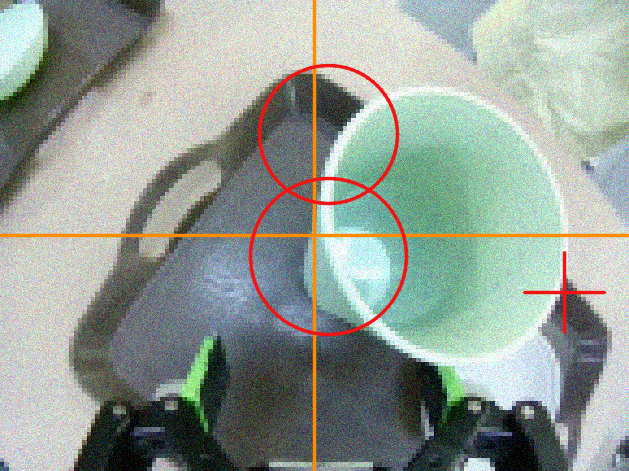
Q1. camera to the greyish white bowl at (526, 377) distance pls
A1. around 25.5 centimeters

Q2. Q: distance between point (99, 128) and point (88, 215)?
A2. around 7.7 centimeters

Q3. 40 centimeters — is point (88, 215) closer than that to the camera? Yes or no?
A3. yes

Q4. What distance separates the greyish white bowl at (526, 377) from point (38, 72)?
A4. around 54.1 centimeters

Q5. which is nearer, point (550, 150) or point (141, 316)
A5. point (141, 316)

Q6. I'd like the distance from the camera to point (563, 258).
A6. around 10.1 centimeters

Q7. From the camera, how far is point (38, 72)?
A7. around 25.1 centimeters

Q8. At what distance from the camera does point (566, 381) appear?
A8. around 26.7 centimeters

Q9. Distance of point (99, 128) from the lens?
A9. around 25.4 centimeters

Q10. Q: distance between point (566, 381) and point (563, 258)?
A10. around 26.2 centimeters

